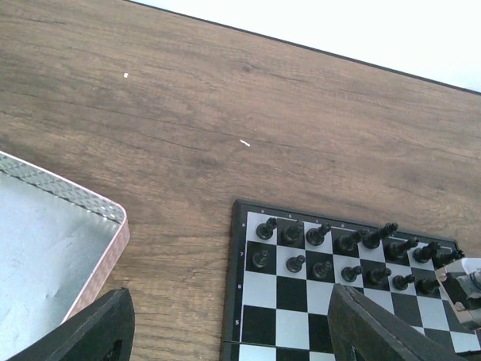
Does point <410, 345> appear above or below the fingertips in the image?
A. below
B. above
A
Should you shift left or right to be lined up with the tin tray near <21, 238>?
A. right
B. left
B
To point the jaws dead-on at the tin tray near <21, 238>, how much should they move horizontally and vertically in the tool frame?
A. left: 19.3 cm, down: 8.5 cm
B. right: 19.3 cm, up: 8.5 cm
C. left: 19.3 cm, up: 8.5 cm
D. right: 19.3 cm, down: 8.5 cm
A
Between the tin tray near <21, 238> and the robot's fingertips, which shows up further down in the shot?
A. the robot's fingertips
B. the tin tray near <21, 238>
A
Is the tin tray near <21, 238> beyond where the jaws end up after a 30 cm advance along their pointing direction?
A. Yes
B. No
B
